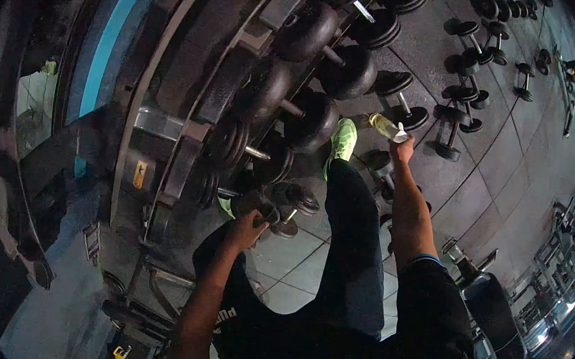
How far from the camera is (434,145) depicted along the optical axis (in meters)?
0.948

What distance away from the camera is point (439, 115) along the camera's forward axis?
0.873 metres

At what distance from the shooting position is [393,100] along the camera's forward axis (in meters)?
0.852

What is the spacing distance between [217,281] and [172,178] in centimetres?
24.2

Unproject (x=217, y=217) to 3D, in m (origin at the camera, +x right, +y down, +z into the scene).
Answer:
(-0.372, 0.204, 1.103)

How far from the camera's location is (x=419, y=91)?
831 mm

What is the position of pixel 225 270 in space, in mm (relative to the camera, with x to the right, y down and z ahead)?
(-138, 202, 439)

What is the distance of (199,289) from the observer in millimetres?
378

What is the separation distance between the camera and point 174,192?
0.432m

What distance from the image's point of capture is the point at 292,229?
1.041 m

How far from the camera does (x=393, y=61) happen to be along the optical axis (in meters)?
0.775

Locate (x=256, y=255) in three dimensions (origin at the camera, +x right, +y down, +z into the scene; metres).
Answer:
(-0.196, 0.484, 1.309)

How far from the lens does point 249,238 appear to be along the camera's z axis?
1.776 feet
